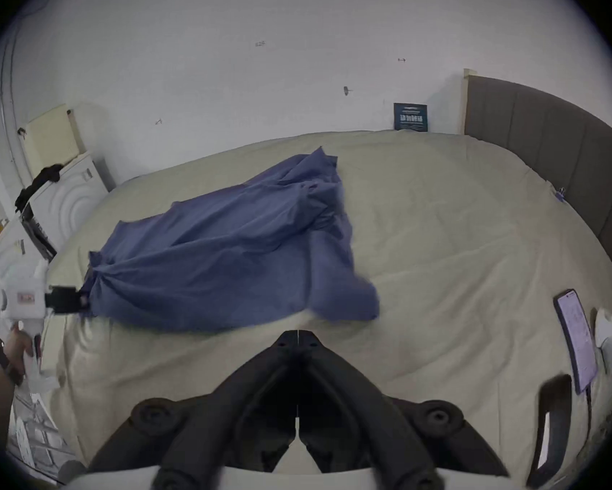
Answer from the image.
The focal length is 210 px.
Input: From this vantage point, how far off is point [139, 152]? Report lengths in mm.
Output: 888 mm
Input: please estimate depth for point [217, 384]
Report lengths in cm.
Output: 16.3 cm
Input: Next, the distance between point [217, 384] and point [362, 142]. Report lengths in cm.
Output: 72.3 cm
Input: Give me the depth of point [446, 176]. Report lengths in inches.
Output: 15.0 in
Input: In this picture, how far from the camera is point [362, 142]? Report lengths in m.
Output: 0.621 m
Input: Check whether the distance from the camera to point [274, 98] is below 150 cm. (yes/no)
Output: yes
